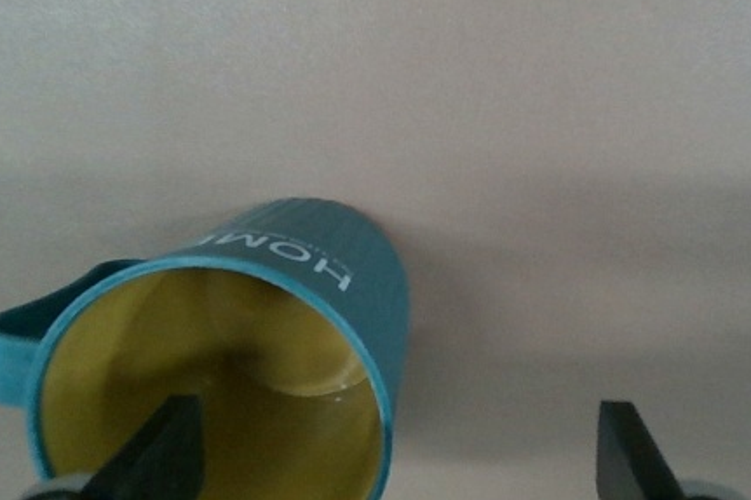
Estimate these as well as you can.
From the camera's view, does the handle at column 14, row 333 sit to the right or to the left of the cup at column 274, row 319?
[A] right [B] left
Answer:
[B]
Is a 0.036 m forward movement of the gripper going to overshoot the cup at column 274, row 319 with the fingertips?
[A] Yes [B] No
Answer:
[B]
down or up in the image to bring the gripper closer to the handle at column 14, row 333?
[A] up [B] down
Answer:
[A]
